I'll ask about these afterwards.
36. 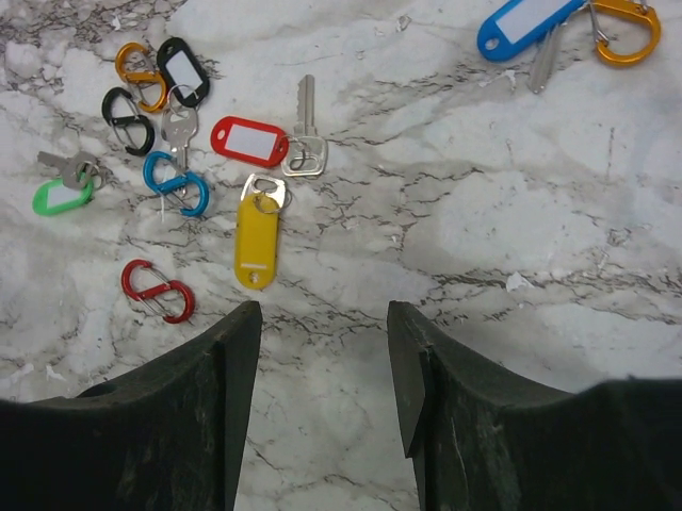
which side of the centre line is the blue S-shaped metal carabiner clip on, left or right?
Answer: left
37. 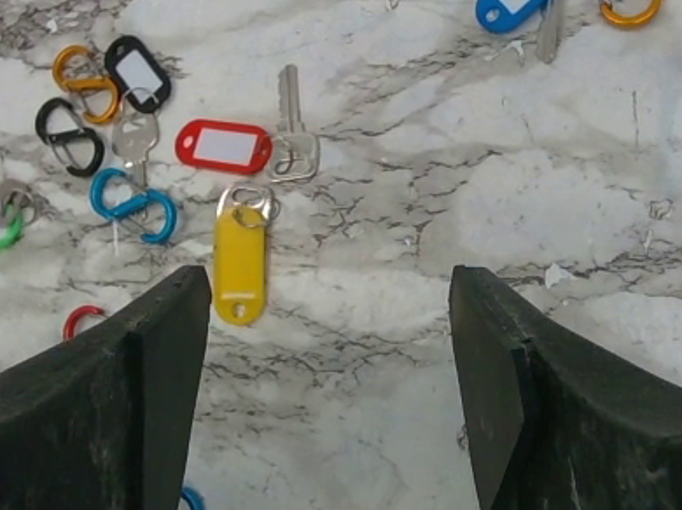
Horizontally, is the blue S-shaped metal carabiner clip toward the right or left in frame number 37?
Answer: left
